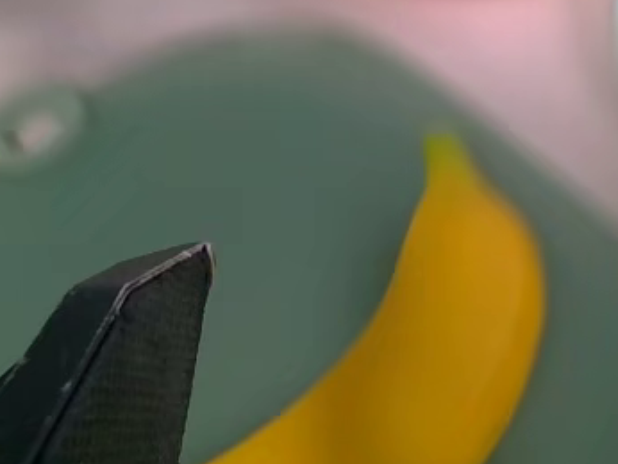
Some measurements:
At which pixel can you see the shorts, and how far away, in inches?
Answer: The camera can't see the shorts from here.
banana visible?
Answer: yes
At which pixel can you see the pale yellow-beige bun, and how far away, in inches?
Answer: I can't tell, because I don't see any pale yellow-beige bun.
